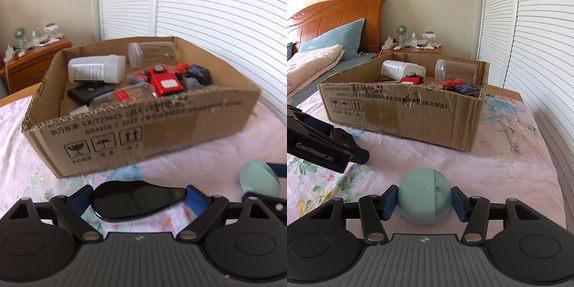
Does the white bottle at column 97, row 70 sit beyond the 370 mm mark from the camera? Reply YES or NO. NO
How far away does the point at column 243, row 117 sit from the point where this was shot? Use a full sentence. The distance from the camera to the point at column 243, row 117 is 176 mm.
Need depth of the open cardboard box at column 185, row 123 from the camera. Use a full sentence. The camera's distance to the open cardboard box at column 185, row 123 comes out to 152 mm.
